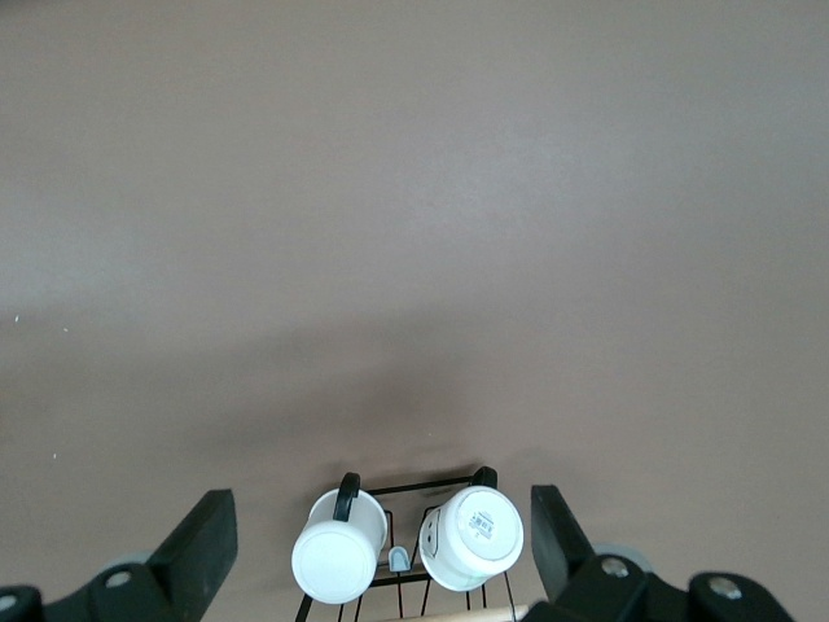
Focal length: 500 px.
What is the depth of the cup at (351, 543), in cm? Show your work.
Real size ≈ 8.0 cm
Opposite edges: (307, 523), (378, 556)
Apparent size = √((378 - 307)² + (556 - 523)²) = 78 px
Distance from the camera = focal length · real size / apparent size = 500 · 8.0 / 78 = 51.3 cm
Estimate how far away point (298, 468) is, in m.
0.66
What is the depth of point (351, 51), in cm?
57.8
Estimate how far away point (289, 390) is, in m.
0.64
